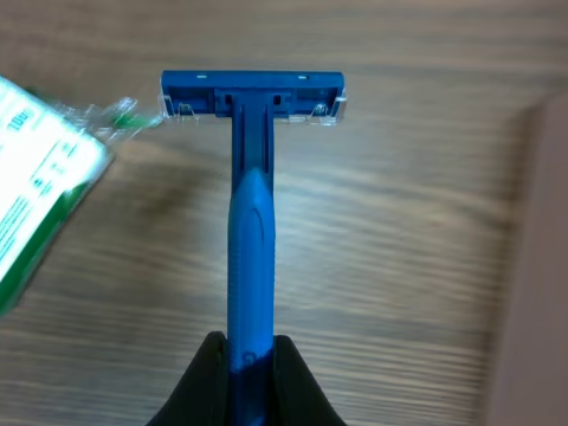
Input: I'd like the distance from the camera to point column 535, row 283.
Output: approximately 7.9 in
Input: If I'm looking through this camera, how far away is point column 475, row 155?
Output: approximately 8.7 in
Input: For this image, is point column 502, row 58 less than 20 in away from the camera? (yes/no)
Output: yes
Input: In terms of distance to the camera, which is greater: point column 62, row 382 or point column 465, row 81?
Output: point column 465, row 81
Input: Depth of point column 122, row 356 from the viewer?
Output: approximately 6.8 in
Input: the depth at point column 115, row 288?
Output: approximately 6.8 in
